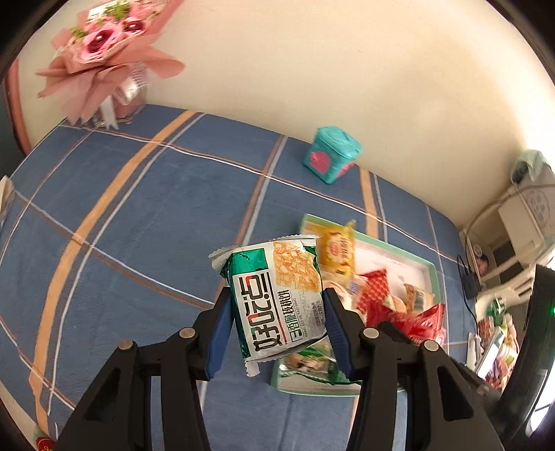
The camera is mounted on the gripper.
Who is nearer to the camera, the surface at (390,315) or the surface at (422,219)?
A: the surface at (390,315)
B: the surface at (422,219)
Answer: A: the surface at (390,315)
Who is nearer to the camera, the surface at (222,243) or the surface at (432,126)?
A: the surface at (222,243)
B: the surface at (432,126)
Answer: A: the surface at (222,243)
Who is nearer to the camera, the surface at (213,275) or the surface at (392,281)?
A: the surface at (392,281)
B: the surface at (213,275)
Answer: B: the surface at (213,275)
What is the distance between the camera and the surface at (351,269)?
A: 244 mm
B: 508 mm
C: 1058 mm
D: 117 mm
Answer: A: 244 mm
